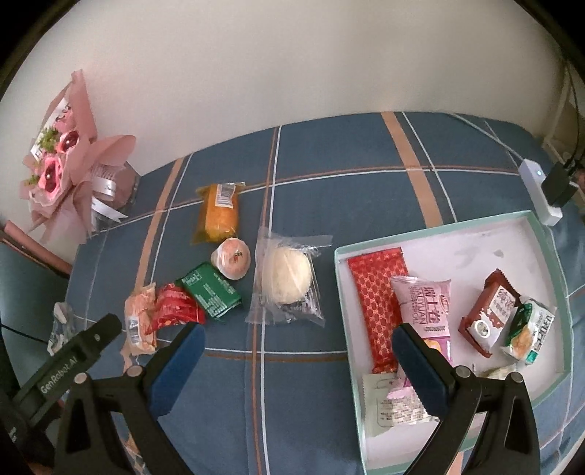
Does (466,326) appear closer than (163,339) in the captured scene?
Yes

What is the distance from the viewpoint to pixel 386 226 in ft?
0.843

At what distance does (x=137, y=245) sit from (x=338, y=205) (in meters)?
0.378

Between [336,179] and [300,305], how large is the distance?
186 millimetres

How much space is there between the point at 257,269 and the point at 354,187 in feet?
0.554

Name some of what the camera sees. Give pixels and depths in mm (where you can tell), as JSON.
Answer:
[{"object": "tray", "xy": [548, 251]}, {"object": "wrapped white bun", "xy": [287, 279], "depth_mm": 209}]

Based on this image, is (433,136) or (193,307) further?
(433,136)

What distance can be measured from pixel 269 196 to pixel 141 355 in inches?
12.25

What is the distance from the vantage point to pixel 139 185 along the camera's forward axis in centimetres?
46.0

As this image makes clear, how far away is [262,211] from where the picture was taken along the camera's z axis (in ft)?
1.026

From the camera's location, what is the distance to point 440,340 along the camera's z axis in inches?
5.86

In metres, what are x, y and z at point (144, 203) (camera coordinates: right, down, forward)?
(-0.341, -0.117, 0.416)

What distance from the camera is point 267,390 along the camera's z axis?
214 mm

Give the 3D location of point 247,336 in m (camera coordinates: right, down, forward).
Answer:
(-0.056, 0.094, 0.245)

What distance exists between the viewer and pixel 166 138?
394mm

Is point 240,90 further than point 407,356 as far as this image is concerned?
Yes

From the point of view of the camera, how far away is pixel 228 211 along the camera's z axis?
0.280 meters

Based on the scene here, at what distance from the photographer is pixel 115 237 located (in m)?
0.402
